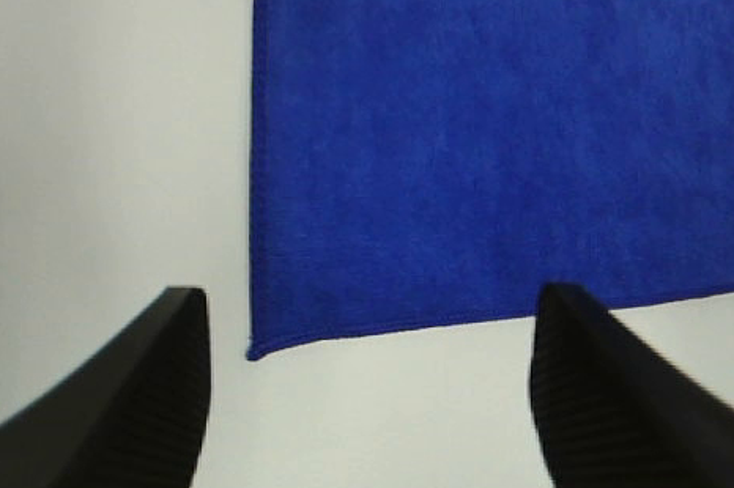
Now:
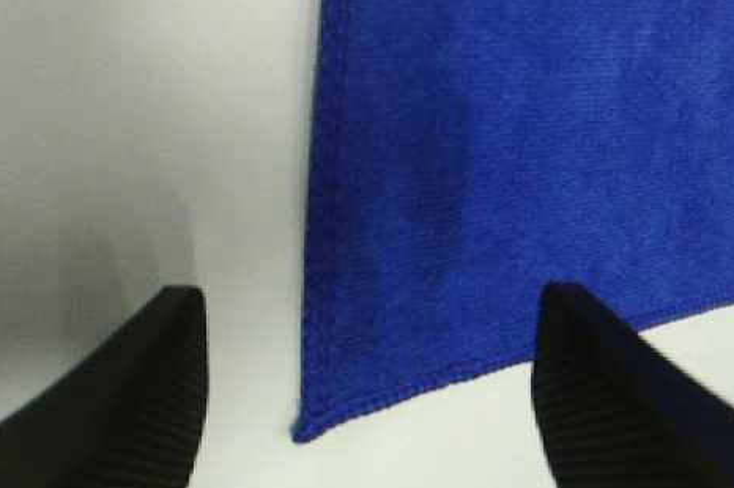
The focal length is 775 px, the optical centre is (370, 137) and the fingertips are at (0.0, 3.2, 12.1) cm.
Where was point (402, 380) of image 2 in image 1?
[309, 329]
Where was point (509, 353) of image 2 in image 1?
[379, 323]
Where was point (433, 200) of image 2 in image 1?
[320, 224]
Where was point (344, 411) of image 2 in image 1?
[276, 343]
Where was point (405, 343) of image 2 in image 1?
[310, 308]
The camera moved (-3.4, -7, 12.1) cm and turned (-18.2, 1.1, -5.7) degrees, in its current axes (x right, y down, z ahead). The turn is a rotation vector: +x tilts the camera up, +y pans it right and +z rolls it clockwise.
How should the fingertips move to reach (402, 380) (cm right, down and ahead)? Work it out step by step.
Same point in image 1: (309, 329)
Lens distortion: small
With the camera's turn undone = (309, 329) rotated by (18.2, -1.1, 5.7) degrees = (289, 72)
Shift in y = 72 − 380 = -308 px
Pixels from centre = 72 − 137 = -65 px
Depth = (focal length × move down − pixels from centre × move ahead) / shift = (775 × (-7) − (-65) × 12.1) / (-308) = (-5425 − (-786.5)) / (-308) = -4638.5 / (-308) = 15.1 cm
Right of the camera = (x − centre x) × depth / focal length = (402 − 370) × 15.1 / 775 = 0.6 cm
Down from the camera = (y − centre y) × depth / focal length = (380 − 137) × 15.1 / 775 = 4.7 cm
Offset = (right, down, depth) − fingertips = (0.6, 4.7, 15.1) − (0.0, 3.2, 12.1) = (0.6, 1.5, 3.0) cm
Would the fingertips close on that exact spot? no
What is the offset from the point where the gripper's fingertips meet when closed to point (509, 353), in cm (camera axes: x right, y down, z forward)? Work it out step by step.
Same point in image 1: (379, 323)
Lens distortion: small
With the camera's turn undone = (379, 323) rotated by (18.2, -1.1, 5.7) degrees = (358, 73)
Shift in y = 73 − 353 = -280 px
Pixels from centre = 73 − 137 = -64 px
Depth = (focal length × move down − pixels from centre × move ahead) / shift = (775 × (-7) − (-64) × 12.1) / (-280) = (-5425 − (-774.4)) / (-280) = -4650.6 / (-280) = 16.6 cm
Right of the camera = (x − centre x) × depth / focal length = (509 − 370) × 16.6 / 775 = 3.0 cm
Down from the camera = (y − centre y) × depth / focal length = (353 − 137) × 16.6 / 775 = 4.6 cm
Offset = (right, down, depth) − fingertips = (3.0, 4.6, 16.6) − (0.0, 3.2, 12.1) = (3.0, 1.4, 4.5) cm
Would the fingertips close on that exact spot? no
